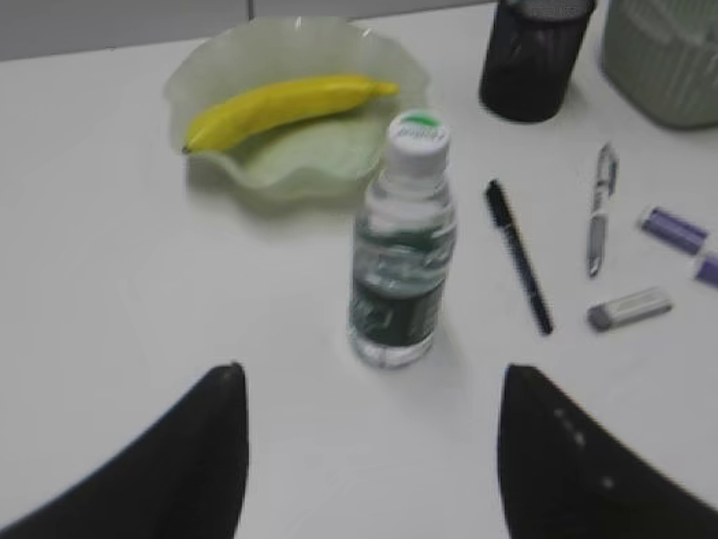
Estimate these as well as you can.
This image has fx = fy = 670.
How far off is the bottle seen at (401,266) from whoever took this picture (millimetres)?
Roughly 360 mm
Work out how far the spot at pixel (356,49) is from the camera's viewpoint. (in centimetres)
Roughly 59.2 cm
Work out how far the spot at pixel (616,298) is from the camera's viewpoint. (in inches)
Roughly 18.9 in
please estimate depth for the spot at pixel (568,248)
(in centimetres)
Roughly 50.5 cm
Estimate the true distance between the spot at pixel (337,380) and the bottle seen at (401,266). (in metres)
Roughly 0.108 m
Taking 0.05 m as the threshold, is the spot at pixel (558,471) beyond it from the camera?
Yes
